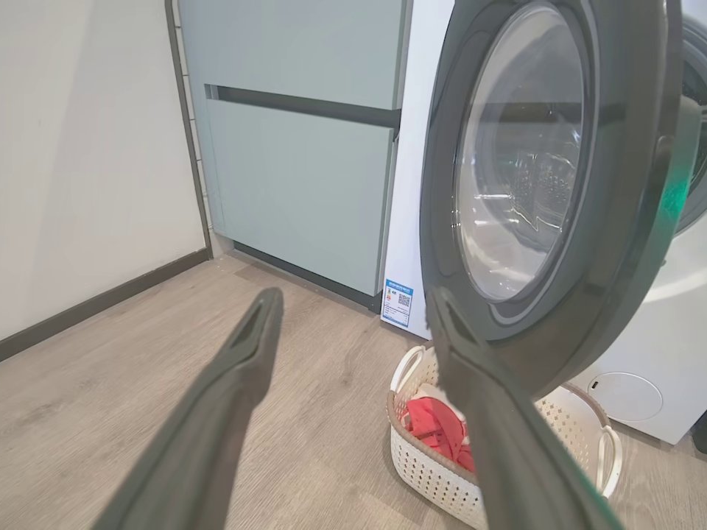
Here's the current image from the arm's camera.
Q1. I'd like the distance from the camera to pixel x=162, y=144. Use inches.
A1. 35.9 in

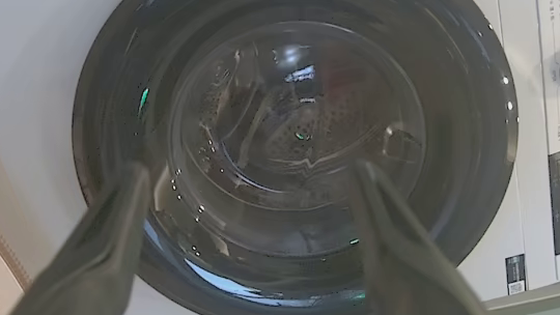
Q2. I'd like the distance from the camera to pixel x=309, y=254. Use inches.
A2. 25.9 in

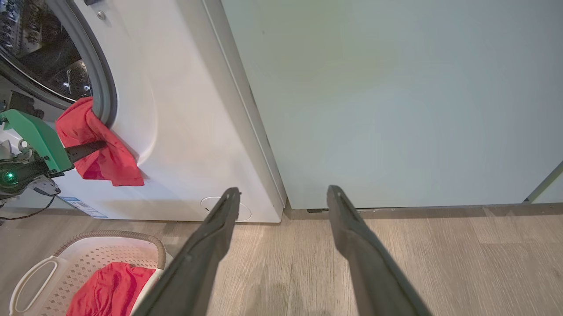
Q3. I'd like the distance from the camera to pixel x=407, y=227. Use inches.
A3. 17.9 in

